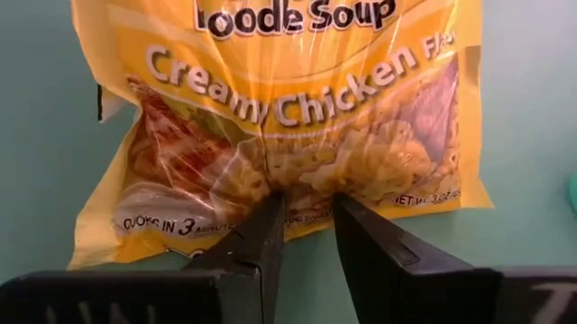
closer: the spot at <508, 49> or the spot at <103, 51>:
The spot at <103, 51>
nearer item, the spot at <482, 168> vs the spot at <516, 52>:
The spot at <482, 168>
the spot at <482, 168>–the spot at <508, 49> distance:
0.073m
